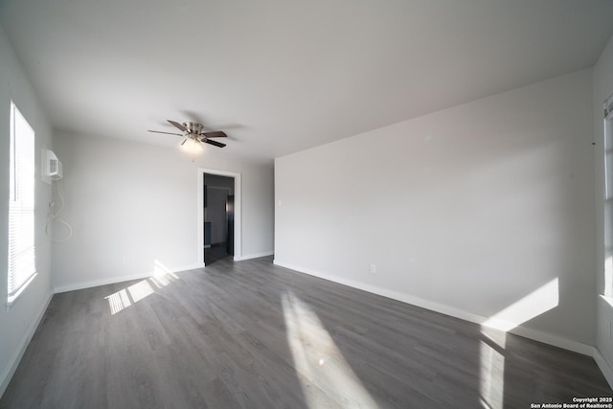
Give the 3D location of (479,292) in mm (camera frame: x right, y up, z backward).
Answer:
(1929, -983, -2432)

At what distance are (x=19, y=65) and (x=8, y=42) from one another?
34 cm

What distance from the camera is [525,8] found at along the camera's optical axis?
4.42 feet

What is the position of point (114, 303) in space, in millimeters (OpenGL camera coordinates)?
(-2620, -1346, -2973)

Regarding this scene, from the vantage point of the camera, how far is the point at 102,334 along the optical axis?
2213 millimetres

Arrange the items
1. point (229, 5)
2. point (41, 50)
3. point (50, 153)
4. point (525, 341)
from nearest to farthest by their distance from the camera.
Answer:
point (229, 5)
point (41, 50)
point (525, 341)
point (50, 153)

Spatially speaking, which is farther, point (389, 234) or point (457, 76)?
point (389, 234)

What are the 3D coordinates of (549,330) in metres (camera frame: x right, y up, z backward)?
(2.29, -1.19, -2.06)

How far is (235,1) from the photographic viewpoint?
4.29ft

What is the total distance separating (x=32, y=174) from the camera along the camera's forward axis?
2289mm

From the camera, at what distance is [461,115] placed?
2.56 m

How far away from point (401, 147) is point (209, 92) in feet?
8.26

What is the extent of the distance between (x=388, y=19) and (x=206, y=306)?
3489 mm

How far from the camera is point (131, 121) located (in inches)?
119

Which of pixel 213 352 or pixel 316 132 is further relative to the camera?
pixel 316 132

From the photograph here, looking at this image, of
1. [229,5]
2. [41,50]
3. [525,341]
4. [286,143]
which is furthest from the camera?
[286,143]

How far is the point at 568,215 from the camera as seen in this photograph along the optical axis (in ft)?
6.52

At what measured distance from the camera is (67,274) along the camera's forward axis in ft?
11.2

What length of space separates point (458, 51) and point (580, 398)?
103 inches

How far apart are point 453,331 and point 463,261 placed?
0.77 m

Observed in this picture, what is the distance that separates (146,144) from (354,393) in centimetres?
490

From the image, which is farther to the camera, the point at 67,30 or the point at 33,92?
the point at 33,92

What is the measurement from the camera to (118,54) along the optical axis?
1.73 m
